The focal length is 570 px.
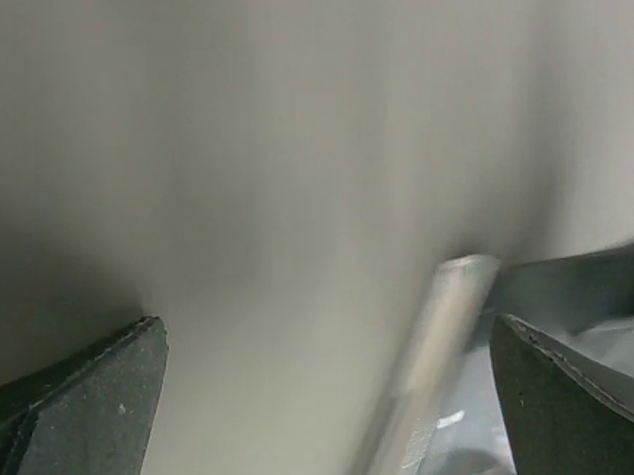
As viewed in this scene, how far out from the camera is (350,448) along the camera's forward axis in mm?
223

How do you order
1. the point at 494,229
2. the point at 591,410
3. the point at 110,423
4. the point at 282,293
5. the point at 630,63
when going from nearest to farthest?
1. the point at 591,410
2. the point at 110,423
3. the point at 282,293
4. the point at 494,229
5. the point at 630,63

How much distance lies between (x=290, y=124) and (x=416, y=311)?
0.105 metres

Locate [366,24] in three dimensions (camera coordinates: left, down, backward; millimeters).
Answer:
(-16, -71, -191)

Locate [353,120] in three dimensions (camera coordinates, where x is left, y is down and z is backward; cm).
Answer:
(-1.2, -3.9, -19.4)

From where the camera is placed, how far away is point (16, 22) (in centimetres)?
11.8

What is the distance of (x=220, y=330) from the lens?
16.8 cm

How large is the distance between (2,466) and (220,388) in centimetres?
9.8

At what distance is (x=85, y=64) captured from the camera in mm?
129

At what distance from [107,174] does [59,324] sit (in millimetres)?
37

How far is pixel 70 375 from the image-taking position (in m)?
0.100

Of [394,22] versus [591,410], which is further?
[394,22]

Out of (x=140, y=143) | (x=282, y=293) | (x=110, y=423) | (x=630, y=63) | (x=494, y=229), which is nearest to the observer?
(x=110, y=423)

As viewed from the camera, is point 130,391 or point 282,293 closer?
point 130,391

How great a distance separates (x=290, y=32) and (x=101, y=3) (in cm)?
5.7

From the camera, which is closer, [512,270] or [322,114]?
[322,114]

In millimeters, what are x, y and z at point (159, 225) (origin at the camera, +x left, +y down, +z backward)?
(41, -3, -148)

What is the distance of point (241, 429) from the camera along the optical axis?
7.09 inches

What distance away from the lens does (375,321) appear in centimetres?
22.0

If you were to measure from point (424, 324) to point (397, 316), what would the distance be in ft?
0.053

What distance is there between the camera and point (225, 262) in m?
0.165

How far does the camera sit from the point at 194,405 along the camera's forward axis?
166 millimetres
